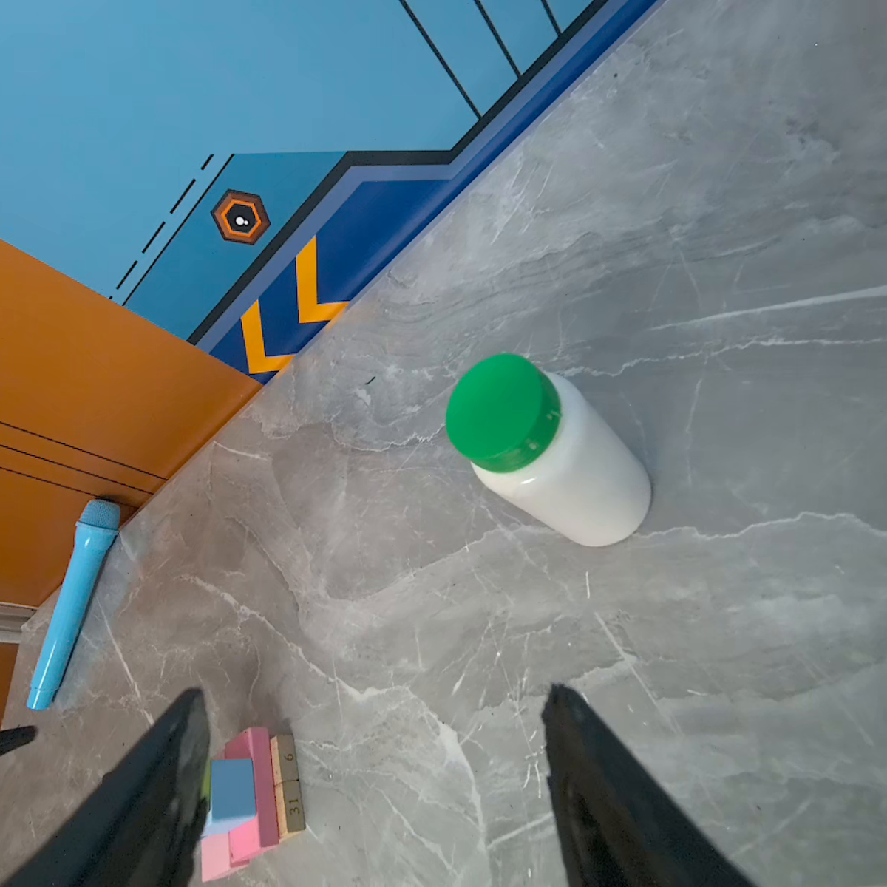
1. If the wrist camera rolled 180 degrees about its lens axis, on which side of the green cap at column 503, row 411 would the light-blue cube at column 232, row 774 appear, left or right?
right
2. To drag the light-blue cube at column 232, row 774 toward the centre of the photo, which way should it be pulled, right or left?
right
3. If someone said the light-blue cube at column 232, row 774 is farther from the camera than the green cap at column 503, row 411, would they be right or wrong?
right
